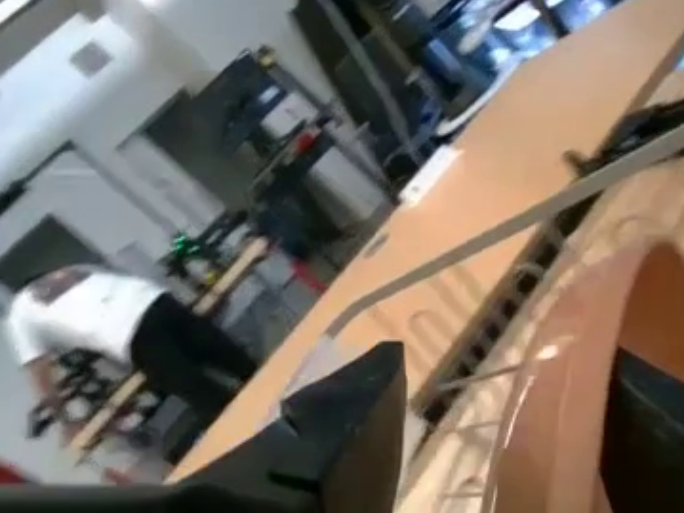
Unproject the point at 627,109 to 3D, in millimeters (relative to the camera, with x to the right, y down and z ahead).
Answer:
(369, -191, 752)

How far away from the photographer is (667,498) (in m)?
0.07

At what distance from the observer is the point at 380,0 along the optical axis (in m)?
2.02

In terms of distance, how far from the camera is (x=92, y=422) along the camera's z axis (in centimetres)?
298.2

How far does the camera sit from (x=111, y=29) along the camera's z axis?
3.85 m

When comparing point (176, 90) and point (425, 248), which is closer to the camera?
point (425, 248)

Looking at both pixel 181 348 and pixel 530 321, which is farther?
pixel 181 348

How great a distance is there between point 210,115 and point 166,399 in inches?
58.29

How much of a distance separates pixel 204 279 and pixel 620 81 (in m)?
2.78

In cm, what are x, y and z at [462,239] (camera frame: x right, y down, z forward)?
(18.0, -2.5, 90.5)

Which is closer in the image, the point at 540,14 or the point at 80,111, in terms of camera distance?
the point at 540,14

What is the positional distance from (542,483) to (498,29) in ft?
8.50

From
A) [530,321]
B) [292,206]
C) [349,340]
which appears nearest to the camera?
[530,321]

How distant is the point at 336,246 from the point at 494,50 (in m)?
1.81

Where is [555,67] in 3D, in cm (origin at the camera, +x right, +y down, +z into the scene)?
(44.4, -39.4, 123.6)

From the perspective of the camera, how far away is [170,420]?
3.16m

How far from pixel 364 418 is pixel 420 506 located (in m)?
0.43

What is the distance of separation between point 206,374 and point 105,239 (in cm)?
133.1

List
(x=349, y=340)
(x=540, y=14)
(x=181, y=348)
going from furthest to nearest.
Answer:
(x=181, y=348), (x=540, y=14), (x=349, y=340)

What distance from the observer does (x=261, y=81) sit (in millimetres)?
3355

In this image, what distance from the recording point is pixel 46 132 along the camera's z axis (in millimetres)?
3805

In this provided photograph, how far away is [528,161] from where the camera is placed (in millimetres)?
922

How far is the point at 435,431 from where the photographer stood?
535 millimetres
